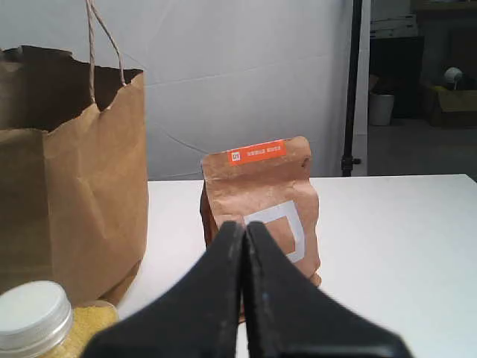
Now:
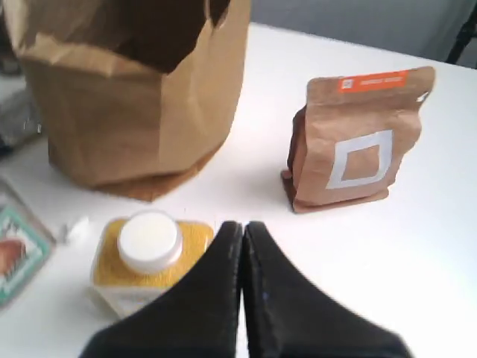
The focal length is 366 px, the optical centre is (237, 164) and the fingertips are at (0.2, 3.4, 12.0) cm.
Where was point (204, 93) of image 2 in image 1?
[99, 183]
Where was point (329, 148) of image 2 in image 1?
[238, 222]
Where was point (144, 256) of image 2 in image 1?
[21, 325]
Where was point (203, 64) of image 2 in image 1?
[91, 142]
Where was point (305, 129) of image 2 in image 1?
[211, 207]
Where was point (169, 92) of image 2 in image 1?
[53, 157]
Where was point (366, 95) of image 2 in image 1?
[256, 166]
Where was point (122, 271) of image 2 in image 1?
out of view
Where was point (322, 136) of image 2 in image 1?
[228, 212]
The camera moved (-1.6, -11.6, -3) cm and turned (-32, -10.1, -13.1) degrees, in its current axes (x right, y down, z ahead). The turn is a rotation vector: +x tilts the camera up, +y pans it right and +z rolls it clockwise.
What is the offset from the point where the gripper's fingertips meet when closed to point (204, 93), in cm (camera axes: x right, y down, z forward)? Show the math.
Match in image 1: (99, 183)
Lens distortion: small
With the camera's turn undone = (99, 183) rotated by (32, 10.1, 13.1) degrees = (179, -63)
Disparity in y = -63 - 93 = -156 px
Pixels from centre = -63 - 164 = -227 px
Depth = (focal length × move down - pixels from centre × move ahead) / disparity = (366 × (-11.6) - (-227) × (-3)) / (-156) = (-4245.6 - 681) / (-156) = -4926.6 / (-156) = 31.6 cm
Right of the camera = (x - centre x) × depth / focal length = (204 - 237) × 31.6 / 366 = -2.8 cm
Down from the camera = (y - centre y) × depth / focal length = (93 - 164) × 31.6 / 366 = -6.1 cm
Offset = (right, down, depth) - fingertips = (-2.8, -6.1, 31.6) - (0.2, 3.4, 12.0) = (-3.0, -9.5, 19.6) cm
Between the fingers? no
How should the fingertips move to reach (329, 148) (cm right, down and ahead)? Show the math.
Match in image 1: (238, 222)
Lens distortion: small
With the camera's turn undone = (238, 222) rotated by (32, 10.1, 13.1) degrees = (318, 16)
Disparity in y = 16 - 148 = -132 px
Pixels from centre = 16 - 164 = -148 px
Depth = (focal length × move down - pixels from centre × move ahead) / disparity = (366 × (-11.6) - (-148) × (-3)) / (-132) = (-4245.6 - 444) / (-132) = -4689.6 / (-132) = 35.5 cm
Right of the camera = (x - centre x) × depth / focal length = (329 - 237) × 35.5 / 366 = 8.9 cm
Down from the camera = (y - centre y) × depth / focal length = (148 - 164) × 35.5 / 366 = -1.6 cm
Offset = (right, down, depth) - fingertips = (8.9, -1.6, 35.5) - (0.2, 3.4, 12.0) = (8.7, -5.0, 23.5) cm
Between the fingers? no
